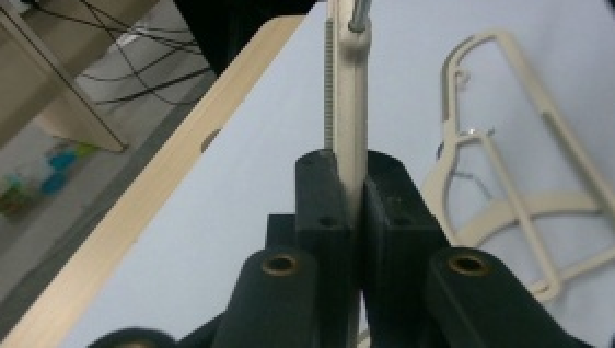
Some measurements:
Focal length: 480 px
Measured from the camera, the spot at pixel (471, 285) is 6.6 centimetres away.
Comparing the spot at pixel (458, 198) and the spot at pixel (605, 320), the smaller distance from the camera belongs to the spot at pixel (605, 320).
The direct distance between the spot at pixel (605, 320) and the spot at pixel (62, 136) works out to 214.5 centimetres.
Of the spot at pixel (613, 241) and the spot at pixel (62, 136), the camera is closer to the spot at pixel (613, 241).
